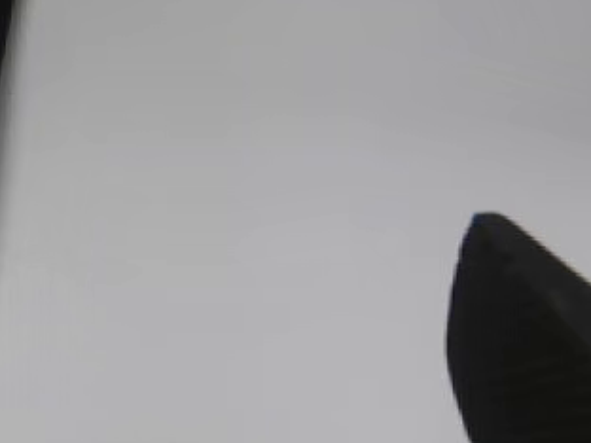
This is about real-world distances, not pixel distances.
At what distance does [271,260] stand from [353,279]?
0.033m

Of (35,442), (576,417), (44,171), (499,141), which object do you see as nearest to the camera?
(576,417)

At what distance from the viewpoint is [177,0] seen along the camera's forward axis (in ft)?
1.441

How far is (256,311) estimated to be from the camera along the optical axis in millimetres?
367

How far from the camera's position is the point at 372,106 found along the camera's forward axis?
0.422 meters

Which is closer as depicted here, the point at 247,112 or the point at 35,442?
the point at 35,442

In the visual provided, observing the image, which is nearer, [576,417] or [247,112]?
[576,417]

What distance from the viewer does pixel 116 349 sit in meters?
0.353

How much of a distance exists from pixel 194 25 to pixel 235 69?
33 mm

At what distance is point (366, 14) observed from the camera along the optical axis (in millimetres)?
449

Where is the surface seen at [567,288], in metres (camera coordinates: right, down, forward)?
(0.028, 0.007, 0.100)

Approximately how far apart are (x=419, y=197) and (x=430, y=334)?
0.200ft

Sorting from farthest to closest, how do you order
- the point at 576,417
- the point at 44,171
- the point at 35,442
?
the point at 44,171
the point at 35,442
the point at 576,417

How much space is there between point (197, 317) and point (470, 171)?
13.7cm

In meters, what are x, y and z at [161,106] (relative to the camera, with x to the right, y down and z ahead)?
(-0.059, -0.051, 0.408)

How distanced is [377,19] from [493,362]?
357mm

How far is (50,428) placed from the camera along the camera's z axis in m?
0.336

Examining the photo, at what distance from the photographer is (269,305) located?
36.9cm

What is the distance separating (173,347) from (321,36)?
6.64 inches

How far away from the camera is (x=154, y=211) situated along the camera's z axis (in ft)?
1.253

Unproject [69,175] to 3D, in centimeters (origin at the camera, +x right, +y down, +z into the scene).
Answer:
(-9.5, -1.9, 38.5)

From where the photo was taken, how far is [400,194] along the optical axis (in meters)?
0.401
